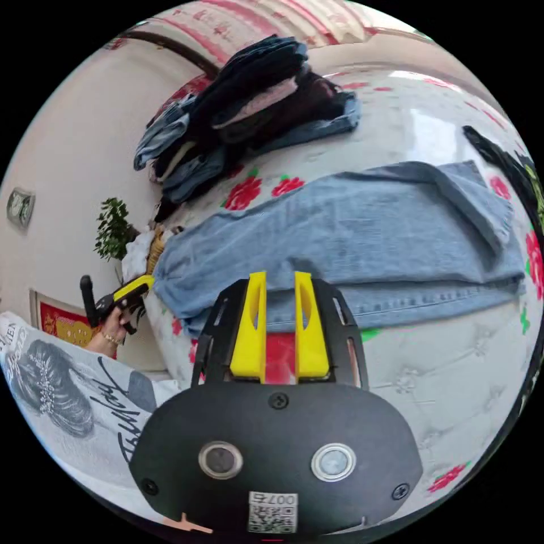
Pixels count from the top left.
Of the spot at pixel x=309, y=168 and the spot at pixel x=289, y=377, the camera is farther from the spot at pixel x=309, y=168.
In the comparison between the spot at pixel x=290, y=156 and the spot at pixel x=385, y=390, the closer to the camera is the spot at pixel x=385, y=390.
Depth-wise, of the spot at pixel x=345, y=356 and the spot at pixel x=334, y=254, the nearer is the spot at pixel x=345, y=356.
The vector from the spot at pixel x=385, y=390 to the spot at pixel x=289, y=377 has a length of 4.6 in.
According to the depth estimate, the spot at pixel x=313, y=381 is 2.3 in from the camera.
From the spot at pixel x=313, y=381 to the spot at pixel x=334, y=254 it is 6.7 in.
